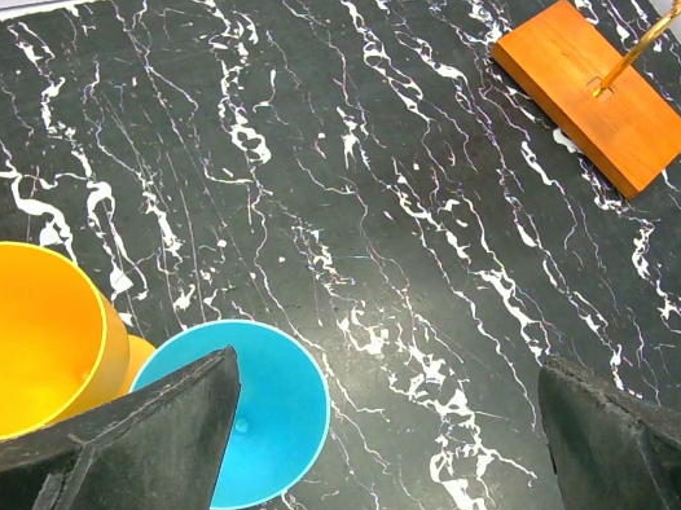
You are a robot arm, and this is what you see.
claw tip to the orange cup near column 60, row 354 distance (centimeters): 24.5
